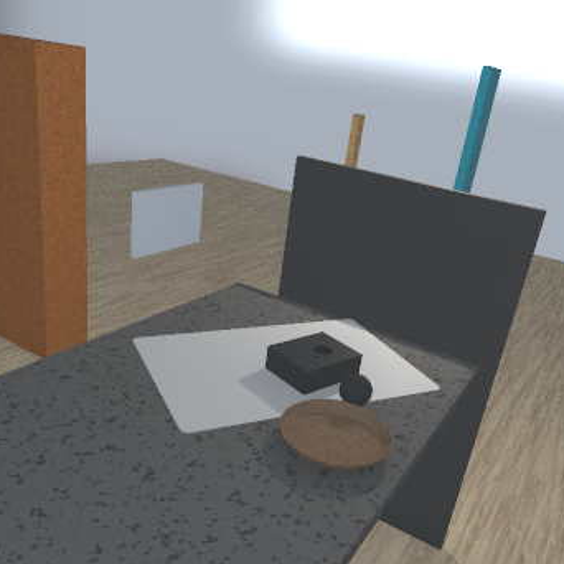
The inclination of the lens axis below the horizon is 20°.
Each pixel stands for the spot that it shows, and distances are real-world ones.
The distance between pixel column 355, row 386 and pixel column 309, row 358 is 11.2 centimeters.
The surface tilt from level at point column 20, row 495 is 0°.
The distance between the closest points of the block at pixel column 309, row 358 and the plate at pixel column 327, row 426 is 4.8 centimeters.
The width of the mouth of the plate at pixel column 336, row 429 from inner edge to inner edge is 17.0 centimeters.
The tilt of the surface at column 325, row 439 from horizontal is 0°.
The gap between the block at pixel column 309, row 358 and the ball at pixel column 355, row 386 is 3.6 centimeters.
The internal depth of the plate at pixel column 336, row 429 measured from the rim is 1.7 centimeters.
